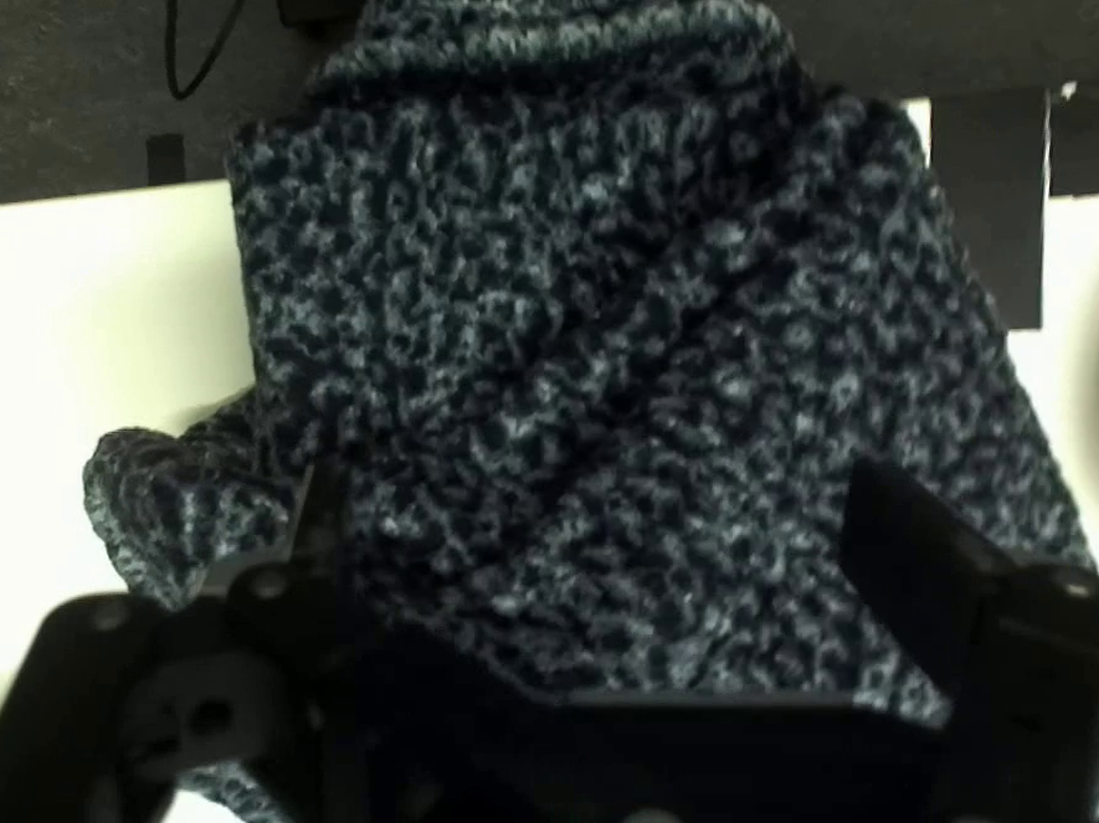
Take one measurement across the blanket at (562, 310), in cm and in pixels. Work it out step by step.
Physical size ~ 26.8 cm
Endpoints: (237, 239), (1033, 414)
Size in pixels = sqrt((1033 - 237)**2 + (414 - 239)**2) = 815 px
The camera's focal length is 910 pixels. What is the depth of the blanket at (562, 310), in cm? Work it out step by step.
Distance = focal length * physical size / size in pixels = 910 * 26.8 / 815 = 29.9 cm
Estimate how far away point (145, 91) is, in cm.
119.1
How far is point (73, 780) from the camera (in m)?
0.084
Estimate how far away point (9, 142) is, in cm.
120.7
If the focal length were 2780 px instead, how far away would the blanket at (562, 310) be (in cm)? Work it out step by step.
Distance = focal length * physical size / size in pixels = 2780 * 26.8 / 815 = 91.4 cm
